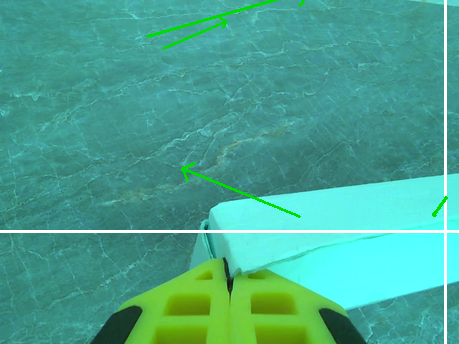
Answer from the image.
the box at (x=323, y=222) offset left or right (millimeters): 33 to the right
